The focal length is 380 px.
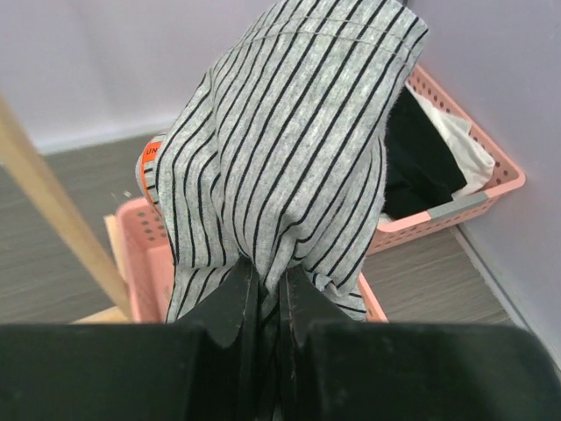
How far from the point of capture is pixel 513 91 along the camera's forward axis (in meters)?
0.44

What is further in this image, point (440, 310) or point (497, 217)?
point (497, 217)

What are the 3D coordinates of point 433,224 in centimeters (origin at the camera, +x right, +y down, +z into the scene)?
(18.9, 1.8, 47.0)

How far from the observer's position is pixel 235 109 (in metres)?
0.13

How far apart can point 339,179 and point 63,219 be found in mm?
188

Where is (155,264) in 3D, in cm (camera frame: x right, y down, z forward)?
(-14.8, 6.4, 44.6)

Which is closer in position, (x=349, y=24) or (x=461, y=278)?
(x=349, y=24)

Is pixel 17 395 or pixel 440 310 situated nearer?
pixel 17 395

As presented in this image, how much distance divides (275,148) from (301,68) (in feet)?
0.09

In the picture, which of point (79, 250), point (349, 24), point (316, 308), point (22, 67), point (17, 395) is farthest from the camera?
point (22, 67)

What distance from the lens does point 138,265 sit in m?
0.39

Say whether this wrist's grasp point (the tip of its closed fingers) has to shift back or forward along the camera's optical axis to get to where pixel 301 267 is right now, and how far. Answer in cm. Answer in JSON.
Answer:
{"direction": "back", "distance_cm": 3.0}

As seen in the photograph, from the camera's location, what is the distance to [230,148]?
0.414ft

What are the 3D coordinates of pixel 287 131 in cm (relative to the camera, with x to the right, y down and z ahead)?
(0.2, -2.4, 11.7)

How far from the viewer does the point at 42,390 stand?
0.098 feet

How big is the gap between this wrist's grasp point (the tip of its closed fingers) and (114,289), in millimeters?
221

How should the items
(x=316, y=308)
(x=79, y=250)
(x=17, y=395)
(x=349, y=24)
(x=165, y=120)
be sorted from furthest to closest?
(x=165, y=120), (x=79, y=250), (x=349, y=24), (x=316, y=308), (x=17, y=395)

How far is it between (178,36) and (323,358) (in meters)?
0.55

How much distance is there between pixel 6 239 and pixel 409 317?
0.49 metres

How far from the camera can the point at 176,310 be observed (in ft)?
0.48

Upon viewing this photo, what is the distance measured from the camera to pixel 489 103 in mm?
473

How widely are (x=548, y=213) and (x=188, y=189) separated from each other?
0.45m

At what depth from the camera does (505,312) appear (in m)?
0.44

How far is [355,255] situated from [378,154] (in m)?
0.04

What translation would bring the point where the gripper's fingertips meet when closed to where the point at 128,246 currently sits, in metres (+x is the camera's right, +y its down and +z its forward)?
(-0.148, 0.017, 0.229)

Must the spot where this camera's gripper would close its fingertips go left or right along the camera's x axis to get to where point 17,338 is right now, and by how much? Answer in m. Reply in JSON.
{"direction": "left", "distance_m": 0.018}

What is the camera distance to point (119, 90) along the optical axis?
0.54m
